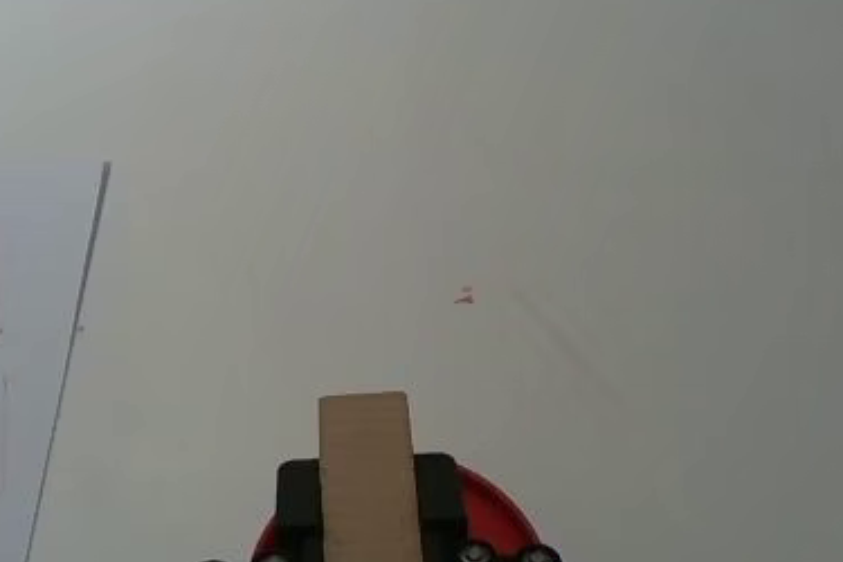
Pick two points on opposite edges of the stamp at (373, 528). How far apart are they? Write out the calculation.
True size ≈ 1.7 cm
Edges: (323, 531), (420, 527)
Size in the image = √((420 - 323)² + (531 - 527)²) = 97 px
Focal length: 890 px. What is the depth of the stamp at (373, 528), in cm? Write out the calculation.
Depth = focal length × true size / size in the image = 890 × 1.7 / 97 = 15.6 cm
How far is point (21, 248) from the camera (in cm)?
26.2
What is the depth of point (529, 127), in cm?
28.0
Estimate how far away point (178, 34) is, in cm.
31.6
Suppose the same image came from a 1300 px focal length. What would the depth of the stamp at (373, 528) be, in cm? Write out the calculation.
Depth = focal length × true size / size in the image = 1300 × 1.7 / 97 = 22.8 cm
